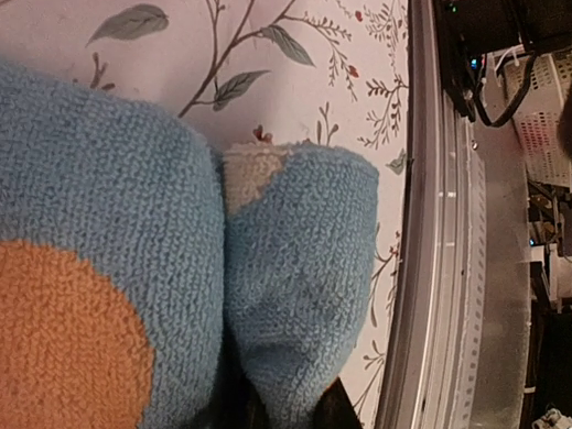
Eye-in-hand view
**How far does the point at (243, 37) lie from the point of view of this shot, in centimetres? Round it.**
12 centimetres

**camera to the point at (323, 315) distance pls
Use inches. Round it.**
3 inches

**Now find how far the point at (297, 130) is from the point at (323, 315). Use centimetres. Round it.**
8 centimetres

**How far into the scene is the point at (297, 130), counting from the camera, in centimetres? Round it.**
14 centimetres

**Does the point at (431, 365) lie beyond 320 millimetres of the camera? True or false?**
False

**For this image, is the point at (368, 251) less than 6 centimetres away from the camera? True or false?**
False

